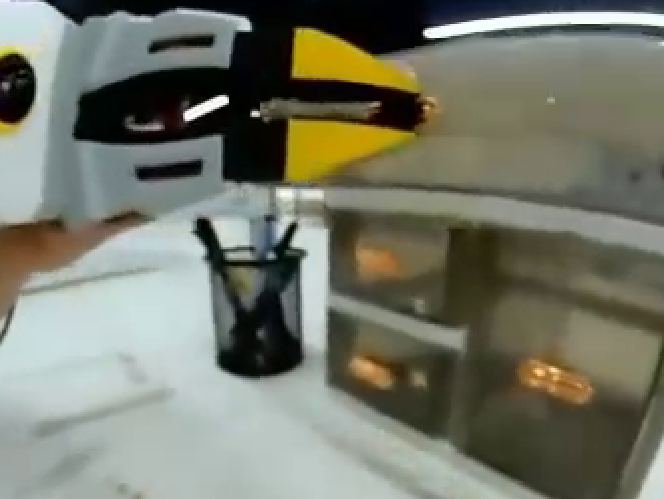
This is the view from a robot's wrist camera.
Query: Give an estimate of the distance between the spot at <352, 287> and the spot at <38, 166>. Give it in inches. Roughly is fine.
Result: approximately 8 inches
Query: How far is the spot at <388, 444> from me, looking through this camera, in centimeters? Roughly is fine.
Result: approximately 24 centimeters
